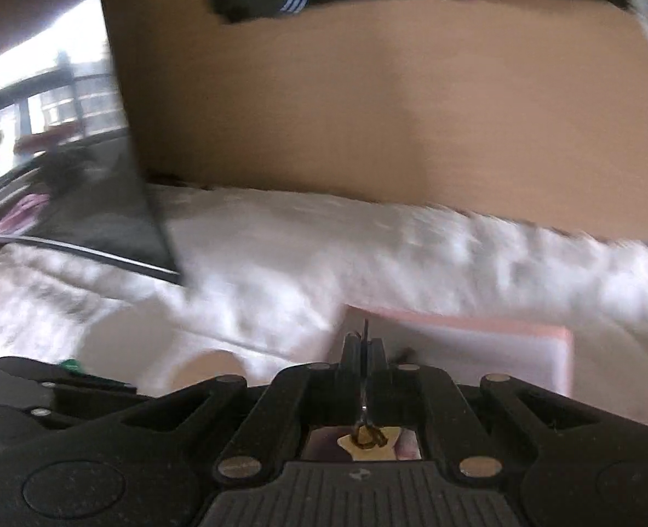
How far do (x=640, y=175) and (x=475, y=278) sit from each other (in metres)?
0.19

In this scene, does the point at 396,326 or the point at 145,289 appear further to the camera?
the point at 145,289

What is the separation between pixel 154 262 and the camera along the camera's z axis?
1.309 ft

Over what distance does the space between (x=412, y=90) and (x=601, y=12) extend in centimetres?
17.3

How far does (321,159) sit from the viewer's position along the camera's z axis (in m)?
0.40

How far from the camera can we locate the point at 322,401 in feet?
0.29

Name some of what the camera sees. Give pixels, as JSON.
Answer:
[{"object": "thin dark clip", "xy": [365, 390]}]

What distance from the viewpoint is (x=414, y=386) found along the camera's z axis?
8.9cm

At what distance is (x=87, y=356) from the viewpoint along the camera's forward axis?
0.43 meters

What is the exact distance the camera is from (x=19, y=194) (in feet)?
1.66

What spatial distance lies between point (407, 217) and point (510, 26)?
214mm

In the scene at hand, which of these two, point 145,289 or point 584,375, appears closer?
point 584,375

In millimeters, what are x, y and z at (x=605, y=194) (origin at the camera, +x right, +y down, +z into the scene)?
(242, -58, 285)

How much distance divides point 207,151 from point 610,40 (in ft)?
1.43

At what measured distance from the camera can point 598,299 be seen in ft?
1.07

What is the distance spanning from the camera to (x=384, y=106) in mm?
336

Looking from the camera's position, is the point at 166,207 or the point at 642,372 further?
the point at 166,207

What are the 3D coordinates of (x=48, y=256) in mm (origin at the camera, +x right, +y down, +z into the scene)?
(-476, -7, 580)
